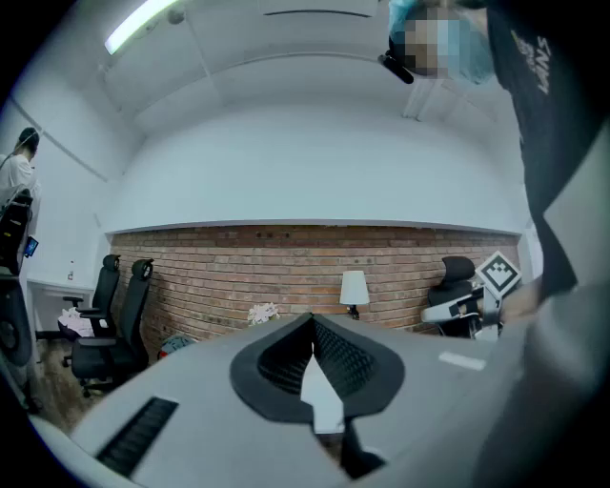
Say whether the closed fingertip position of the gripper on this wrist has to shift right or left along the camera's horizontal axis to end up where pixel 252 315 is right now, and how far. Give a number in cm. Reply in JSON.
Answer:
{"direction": "left", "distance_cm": 29.2}

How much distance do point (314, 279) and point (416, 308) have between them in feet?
2.411

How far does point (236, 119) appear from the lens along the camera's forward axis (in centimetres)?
112.7

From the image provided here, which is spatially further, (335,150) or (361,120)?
(361,120)

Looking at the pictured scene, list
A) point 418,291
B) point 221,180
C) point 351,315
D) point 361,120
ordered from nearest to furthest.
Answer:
point 351,315, point 418,291, point 221,180, point 361,120

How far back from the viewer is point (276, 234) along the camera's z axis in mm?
945

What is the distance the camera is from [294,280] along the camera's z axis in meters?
0.866

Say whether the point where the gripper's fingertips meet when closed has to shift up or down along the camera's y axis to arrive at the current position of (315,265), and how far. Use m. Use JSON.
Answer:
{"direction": "down", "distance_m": 0.083}

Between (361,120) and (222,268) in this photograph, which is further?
(361,120)

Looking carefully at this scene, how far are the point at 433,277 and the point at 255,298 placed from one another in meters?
1.234

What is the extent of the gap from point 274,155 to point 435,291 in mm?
1435

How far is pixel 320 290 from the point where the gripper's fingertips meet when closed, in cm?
77.4

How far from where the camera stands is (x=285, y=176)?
896 millimetres

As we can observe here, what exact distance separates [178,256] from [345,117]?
6.150ft

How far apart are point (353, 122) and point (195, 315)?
200.8 centimetres

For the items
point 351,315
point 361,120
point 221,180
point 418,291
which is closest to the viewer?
point 351,315

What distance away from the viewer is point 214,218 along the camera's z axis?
2.749ft

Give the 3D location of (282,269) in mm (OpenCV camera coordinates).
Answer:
(-148, 161, 886)

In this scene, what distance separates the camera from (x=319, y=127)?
3.340 ft

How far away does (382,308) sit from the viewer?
2.622 ft

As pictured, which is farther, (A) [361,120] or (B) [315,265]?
(A) [361,120]

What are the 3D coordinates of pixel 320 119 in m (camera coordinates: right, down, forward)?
(0.129, -1.109, 1.048)

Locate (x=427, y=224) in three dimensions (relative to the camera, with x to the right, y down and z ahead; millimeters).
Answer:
(839, -133, 822)

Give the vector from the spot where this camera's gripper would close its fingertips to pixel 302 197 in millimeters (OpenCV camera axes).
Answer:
(-30, -333, 741)

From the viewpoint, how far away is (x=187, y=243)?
95.0 cm

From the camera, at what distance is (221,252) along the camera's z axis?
925mm

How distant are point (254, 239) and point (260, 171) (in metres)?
0.482
